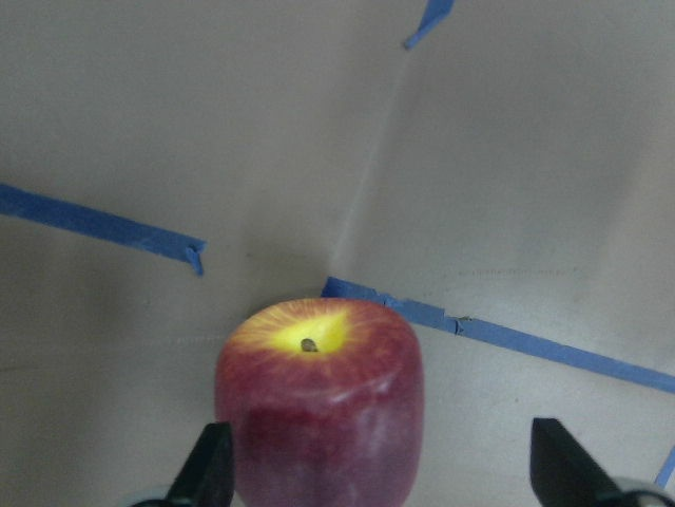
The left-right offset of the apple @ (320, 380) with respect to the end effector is 19 millimetres to the left.
